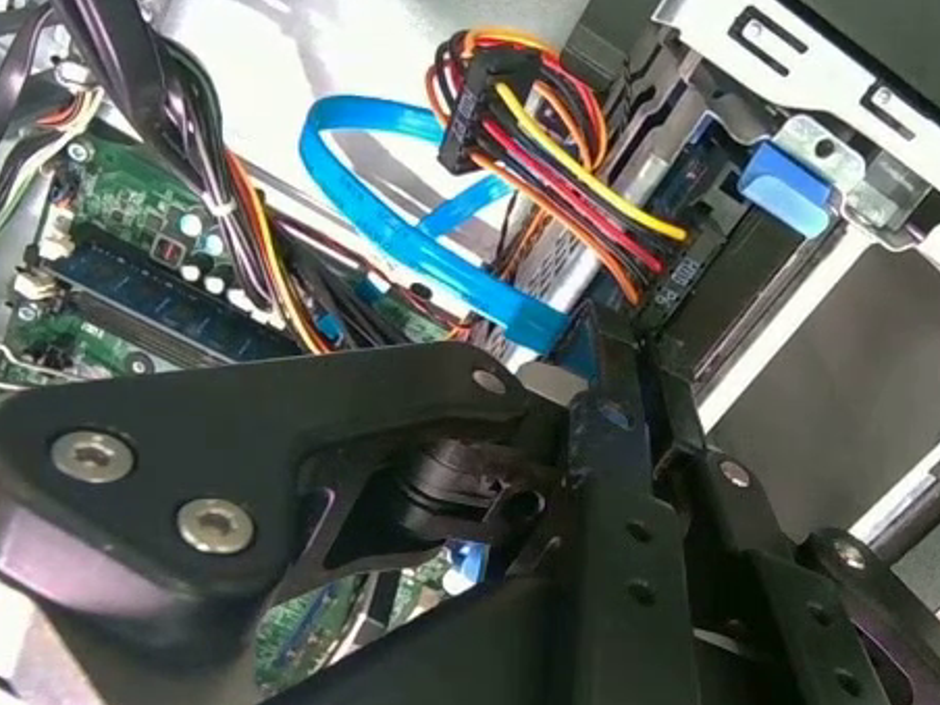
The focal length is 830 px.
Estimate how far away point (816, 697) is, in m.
0.082
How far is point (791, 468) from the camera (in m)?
0.244
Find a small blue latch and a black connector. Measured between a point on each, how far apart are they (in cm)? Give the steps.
Small blue latch: pixel (776, 181), depth ≈ 14.3 cm
Black connector: pixel (495, 67), depth ≈ 14.9 cm
Difference across the image ≈ 5.4 cm
Depth difference = 14.9 - 14.3 = 0.6 cm
Distance = √(difference across the image² + depth difference²) = √(5.4² + 0.6²) = 5.4 cm
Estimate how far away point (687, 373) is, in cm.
15.4
